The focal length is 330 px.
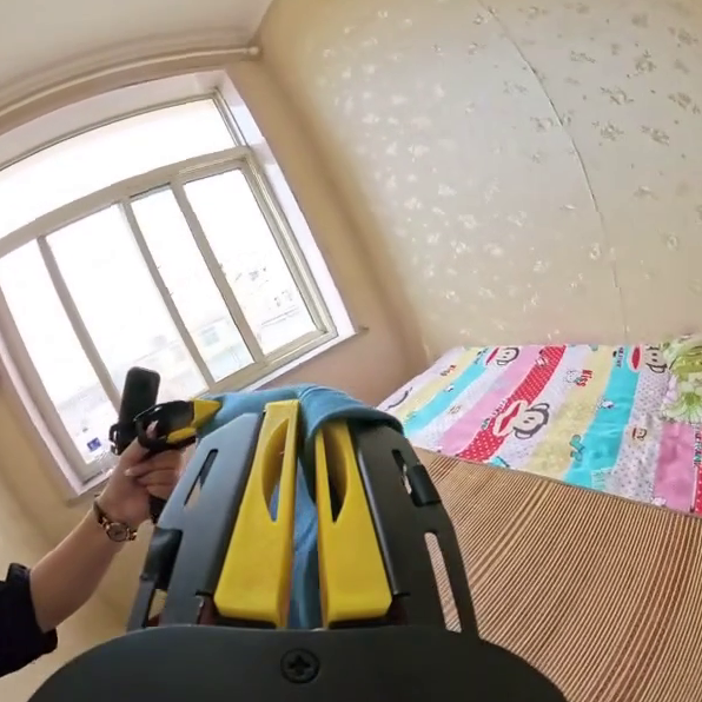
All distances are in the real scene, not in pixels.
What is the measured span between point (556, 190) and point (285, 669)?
142.8 centimetres

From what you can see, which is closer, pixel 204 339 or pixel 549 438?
pixel 549 438

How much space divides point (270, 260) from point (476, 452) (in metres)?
1.560

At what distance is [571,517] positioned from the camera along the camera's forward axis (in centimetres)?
54.2

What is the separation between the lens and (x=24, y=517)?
840 mm

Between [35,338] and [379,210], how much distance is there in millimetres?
1893

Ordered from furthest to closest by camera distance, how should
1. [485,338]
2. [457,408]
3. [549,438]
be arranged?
[485,338], [457,408], [549,438]

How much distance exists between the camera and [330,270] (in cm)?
183.5

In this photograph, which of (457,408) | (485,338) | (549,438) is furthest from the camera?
(485,338)

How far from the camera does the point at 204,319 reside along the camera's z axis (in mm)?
1638

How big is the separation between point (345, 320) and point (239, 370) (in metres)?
0.659

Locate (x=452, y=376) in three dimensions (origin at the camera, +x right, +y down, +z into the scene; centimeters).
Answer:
(45.1, 10.1, 142.9)

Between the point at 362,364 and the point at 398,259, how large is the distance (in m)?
0.614

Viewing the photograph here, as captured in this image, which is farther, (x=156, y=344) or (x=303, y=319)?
(x=303, y=319)

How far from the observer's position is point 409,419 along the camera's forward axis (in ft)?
4.007

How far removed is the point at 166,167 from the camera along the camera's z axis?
156.3 centimetres

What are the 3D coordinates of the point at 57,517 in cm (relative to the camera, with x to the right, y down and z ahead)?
(-133.7, 71.4, 96.6)

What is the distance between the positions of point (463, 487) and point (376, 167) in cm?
154.5

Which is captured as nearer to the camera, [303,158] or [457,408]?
[457,408]

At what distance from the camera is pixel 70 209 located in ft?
4.155

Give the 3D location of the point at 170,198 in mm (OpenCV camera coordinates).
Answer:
(-970, -905, 1594)

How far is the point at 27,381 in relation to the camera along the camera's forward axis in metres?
1.058

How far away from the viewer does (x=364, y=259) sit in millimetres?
1961
